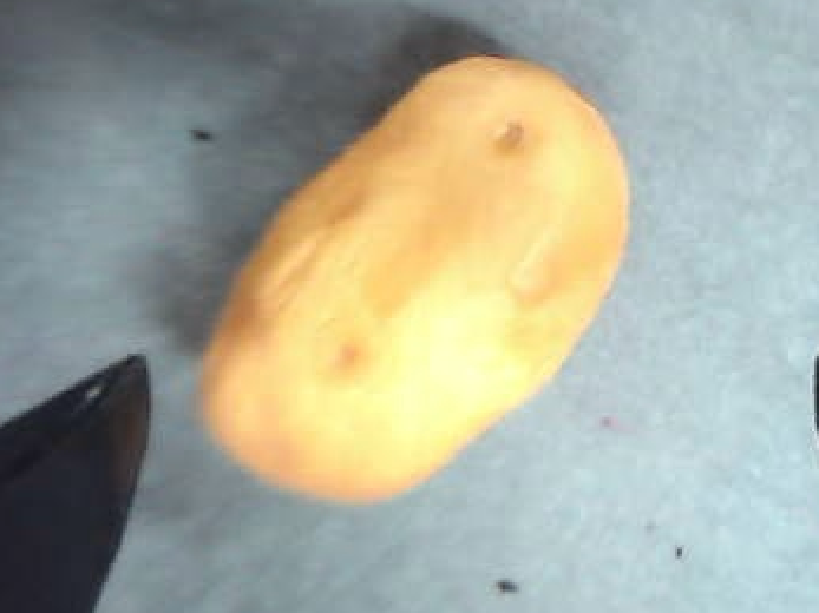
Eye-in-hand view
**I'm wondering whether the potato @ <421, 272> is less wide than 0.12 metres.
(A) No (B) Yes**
B

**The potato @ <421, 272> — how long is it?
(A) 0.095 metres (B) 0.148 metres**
A

